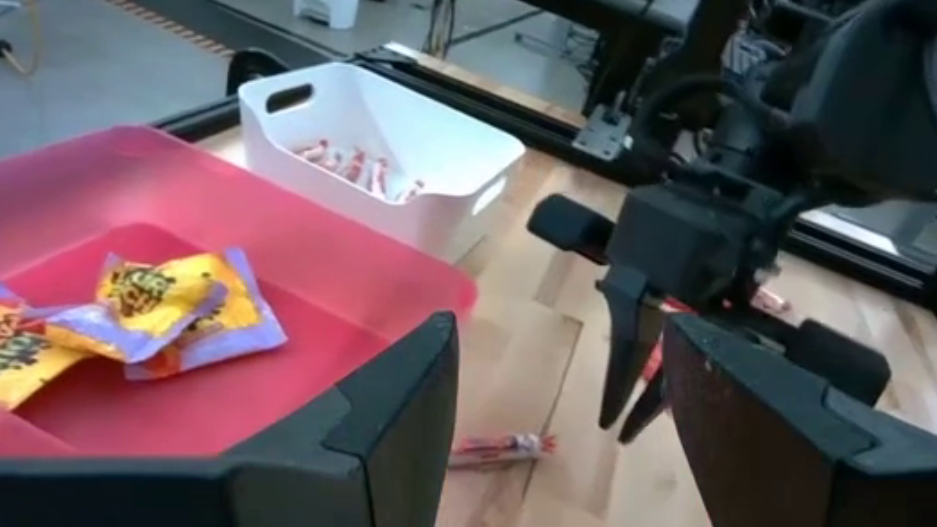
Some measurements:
Getting the TCP in line with the yellow plastic candy packet @ (0, 361) takes 24cm left and 9cm down.
Measured sideways from the fingers, the position of the pink basket @ (120, 192) is 26cm left.
The axial distance from the jaws to the pink basket @ (120, 192) is 26cm.
